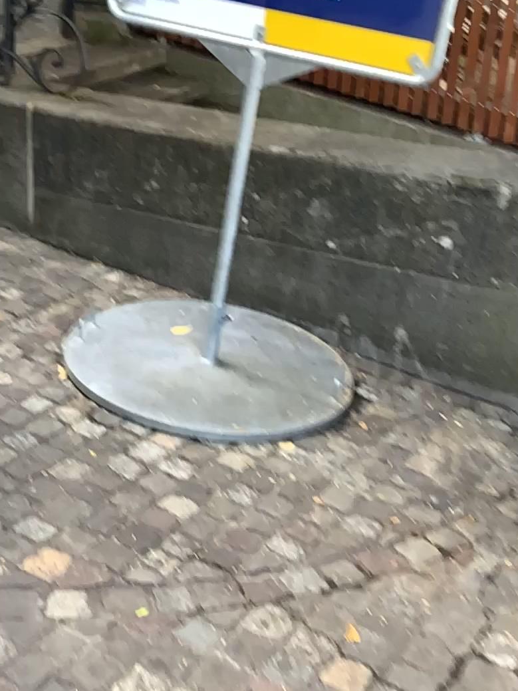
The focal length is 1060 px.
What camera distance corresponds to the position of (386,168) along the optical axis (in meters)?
3.53

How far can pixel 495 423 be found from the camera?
342cm

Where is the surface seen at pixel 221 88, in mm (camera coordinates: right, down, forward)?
(-146, -1002, 4106)

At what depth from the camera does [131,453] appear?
9.50 feet

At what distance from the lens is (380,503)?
9.38 ft

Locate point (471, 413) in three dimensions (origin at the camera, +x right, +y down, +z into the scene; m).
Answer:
(0.67, 0.21, 3.47)

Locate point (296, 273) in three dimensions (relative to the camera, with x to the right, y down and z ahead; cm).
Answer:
(13, -26, 379)

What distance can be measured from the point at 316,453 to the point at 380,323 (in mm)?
792

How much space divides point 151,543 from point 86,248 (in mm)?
1868

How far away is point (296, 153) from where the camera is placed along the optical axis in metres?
3.67

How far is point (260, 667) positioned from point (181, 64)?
9.52 feet

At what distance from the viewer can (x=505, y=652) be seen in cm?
233

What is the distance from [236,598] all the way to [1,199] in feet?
8.01

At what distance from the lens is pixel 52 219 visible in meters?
4.21

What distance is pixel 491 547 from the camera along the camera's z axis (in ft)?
8.92

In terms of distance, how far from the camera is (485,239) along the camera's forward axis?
3.45 m
